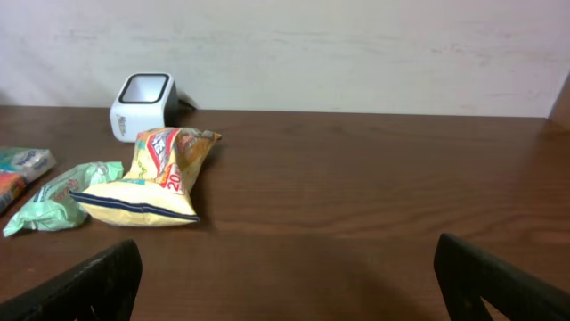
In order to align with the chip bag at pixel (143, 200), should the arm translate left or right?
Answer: left
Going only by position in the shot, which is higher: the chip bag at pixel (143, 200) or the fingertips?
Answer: the chip bag at pixel (143, 200)
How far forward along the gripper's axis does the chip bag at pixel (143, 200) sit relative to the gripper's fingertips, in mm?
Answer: 172
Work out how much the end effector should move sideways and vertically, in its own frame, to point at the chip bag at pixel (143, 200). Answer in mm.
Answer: left: 140, then down: 86
